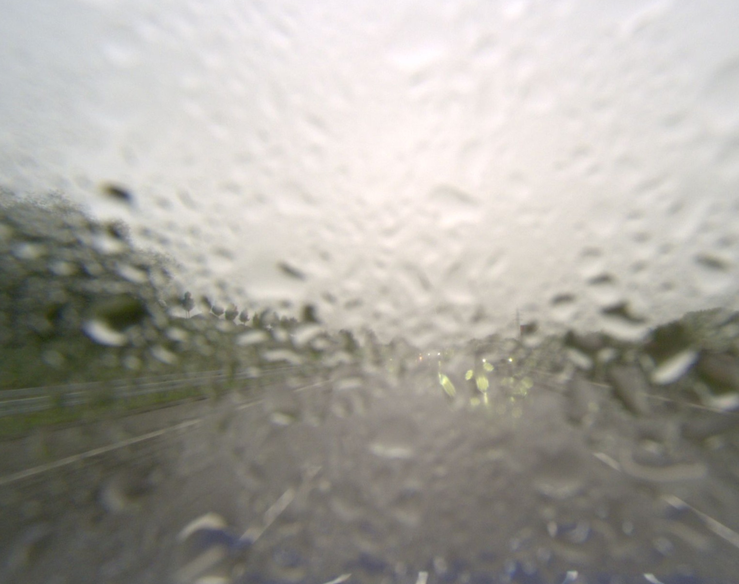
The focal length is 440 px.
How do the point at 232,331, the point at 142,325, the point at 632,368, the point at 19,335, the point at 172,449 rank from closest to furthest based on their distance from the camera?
1. the point at 172,449
2. the point at 632,368
3. the point at 19,335
4. the point at 142,325
5. the point at 232,331

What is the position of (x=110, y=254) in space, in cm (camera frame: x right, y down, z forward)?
(-1718, -221, 3297)

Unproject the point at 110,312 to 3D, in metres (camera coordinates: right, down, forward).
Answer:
(-20.69, 2.01, 38.97)

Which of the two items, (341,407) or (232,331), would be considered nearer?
(341,407)

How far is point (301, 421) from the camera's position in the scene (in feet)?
34.4

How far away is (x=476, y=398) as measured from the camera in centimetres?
1280

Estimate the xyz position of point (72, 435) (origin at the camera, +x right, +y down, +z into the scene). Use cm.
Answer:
(-642, 323, 1024)

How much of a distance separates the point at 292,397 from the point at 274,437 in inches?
309

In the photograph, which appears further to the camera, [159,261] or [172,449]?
[159,261]

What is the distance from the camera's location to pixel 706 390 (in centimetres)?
1020

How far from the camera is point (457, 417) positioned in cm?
953

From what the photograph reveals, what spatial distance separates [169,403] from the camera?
49.1 feet

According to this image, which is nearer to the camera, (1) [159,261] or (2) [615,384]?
(2) [615,384]

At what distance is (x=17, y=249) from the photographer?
24720 mm

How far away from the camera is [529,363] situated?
3053cm

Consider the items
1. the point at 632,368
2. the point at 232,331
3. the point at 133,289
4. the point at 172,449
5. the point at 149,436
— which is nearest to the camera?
the point at 172,449

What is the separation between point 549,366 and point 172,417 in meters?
20.9

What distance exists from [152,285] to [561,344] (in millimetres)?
34355

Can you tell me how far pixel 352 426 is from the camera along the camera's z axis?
937 cm

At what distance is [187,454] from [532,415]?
7.12 meters

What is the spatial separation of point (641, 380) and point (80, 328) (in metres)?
35.6

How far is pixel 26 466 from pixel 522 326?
3518 cm

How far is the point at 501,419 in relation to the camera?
9.22m
